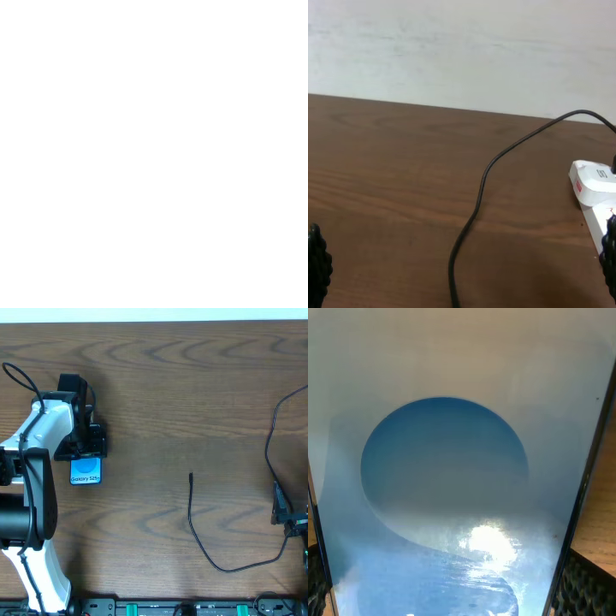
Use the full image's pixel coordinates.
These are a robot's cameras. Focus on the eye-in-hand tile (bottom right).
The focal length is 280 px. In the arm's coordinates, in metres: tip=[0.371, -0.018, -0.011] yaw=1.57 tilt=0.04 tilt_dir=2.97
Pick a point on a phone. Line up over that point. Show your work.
Phone: at (441, 454)
Going straight down, the gripper lands at: (441, 560)
Offset right in the picture ~ 0.000 m
Offset up in the picture ~ 0.043 m
Picture right, in the arm's axes = (cos(yaw), sin(yaw)) = (cos(1.57), sin(1.57)) = (0.001, 1.000)
Picture up, in the arm's axes = (-sin(yaw), cos(yaw)) = (-1.000, 0.001)
Move = offset right * picture right + offset up * picture up = 0.000 * (0.001, 1.000) + 0.043 * (-1.000, 0.001) = (-0.043, 0.000) m
Goal = tip + move = (0.371, -0.018) + (-0.043, 0.000) = (0.328, -0.018) m
Length of the move = sqrt((-0.043)**2 + 0.000**2) = 0.043 m
Already lined up (within 0.02 m)? 0.043 >= 0.02, so no
